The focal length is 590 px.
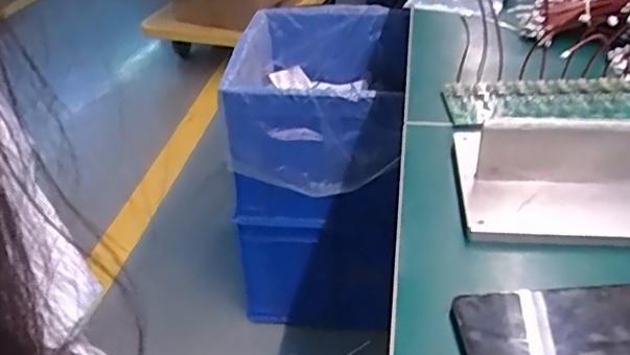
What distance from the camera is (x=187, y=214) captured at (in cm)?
131.6

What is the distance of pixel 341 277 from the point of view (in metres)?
1.17

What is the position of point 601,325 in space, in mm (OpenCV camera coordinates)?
(174, 90, 361)

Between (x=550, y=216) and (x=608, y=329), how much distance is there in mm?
110

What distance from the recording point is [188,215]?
1314mm

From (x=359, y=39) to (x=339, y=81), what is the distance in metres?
0.10

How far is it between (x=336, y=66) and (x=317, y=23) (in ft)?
0.32

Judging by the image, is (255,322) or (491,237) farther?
(255,322)

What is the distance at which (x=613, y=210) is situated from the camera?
443 mm

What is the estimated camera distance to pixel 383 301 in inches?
44.62

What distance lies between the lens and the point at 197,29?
2.25 metres

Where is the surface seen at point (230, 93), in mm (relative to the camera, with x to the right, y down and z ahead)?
(-137, -136, 957)

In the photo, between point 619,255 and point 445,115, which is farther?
point 445,115

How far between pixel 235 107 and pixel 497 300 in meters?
0.67

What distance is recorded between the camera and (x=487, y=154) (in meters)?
0.47

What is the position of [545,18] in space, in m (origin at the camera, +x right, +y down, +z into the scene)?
(0.276, -0.190, 0.700)

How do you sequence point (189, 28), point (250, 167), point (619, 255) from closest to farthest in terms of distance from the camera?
point (619, 255) < point (250, 167) < point (189, 28)

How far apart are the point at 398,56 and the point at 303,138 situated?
0.34 metres

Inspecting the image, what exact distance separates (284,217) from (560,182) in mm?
718

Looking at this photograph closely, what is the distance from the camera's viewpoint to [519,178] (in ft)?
1.56

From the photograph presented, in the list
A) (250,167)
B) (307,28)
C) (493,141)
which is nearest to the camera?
(493,141)

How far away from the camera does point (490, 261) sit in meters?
0.42

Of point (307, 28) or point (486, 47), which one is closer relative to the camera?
point (486, 47)
